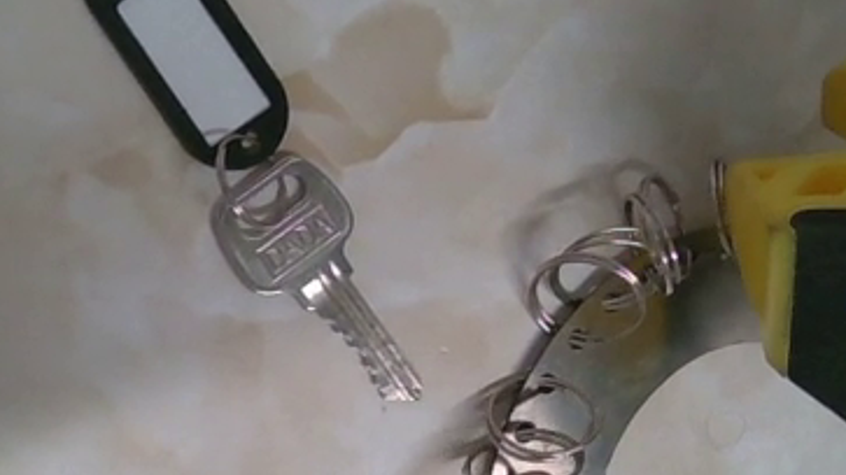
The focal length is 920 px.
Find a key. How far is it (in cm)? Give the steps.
Position in the image: (283, 222)
Opposite edges: (249, 178), (406, 401)
Span in the image = √((406 - 249)² + (401 - 178)²) = 273 px
Actual span ≈ 5.4 cm
Depth = focal length × actual span / span in the image = 920 × 5.4 / 273 = 18.2 cm
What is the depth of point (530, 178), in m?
0.191
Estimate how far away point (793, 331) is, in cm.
16.2
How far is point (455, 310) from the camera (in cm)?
18.7
